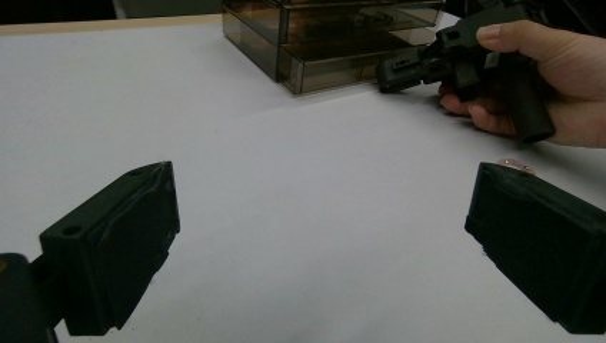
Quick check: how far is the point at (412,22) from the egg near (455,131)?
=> Not in view
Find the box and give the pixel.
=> (322,36)
